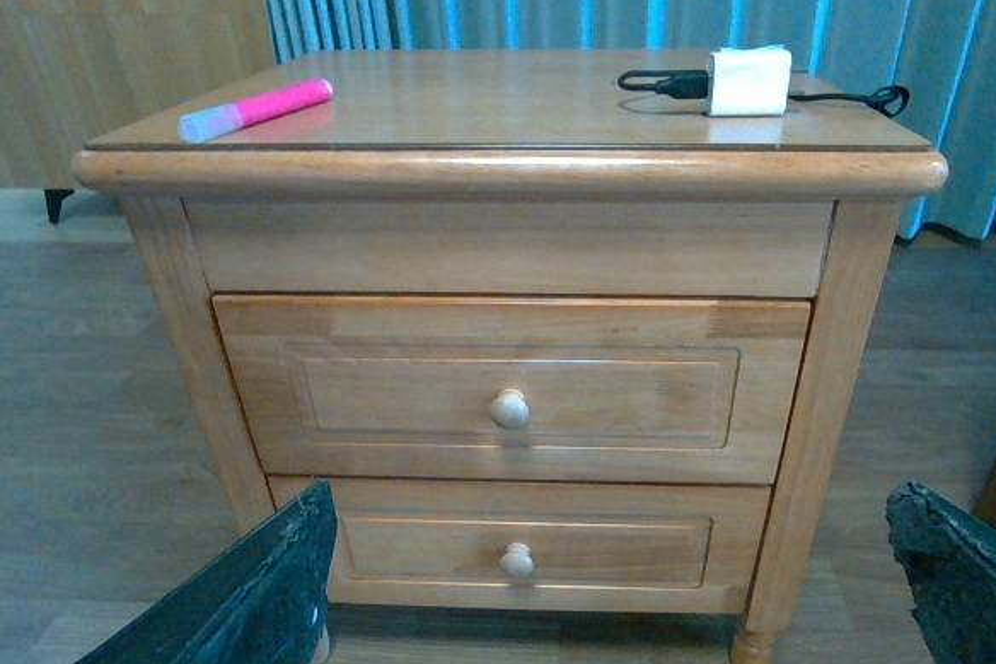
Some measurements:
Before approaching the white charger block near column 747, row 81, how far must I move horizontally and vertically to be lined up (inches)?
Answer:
4.4 in to the right, 0.2 in up.
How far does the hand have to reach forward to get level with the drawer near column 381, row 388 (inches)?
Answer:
Roughly 11.9 in.
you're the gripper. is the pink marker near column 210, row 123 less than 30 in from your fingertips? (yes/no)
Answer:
Yes.
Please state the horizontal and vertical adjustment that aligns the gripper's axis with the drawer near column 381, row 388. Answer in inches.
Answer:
4.7 in to the left, 7.2 in down.
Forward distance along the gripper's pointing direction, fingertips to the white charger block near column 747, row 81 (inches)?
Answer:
Roughly 14.1 in.
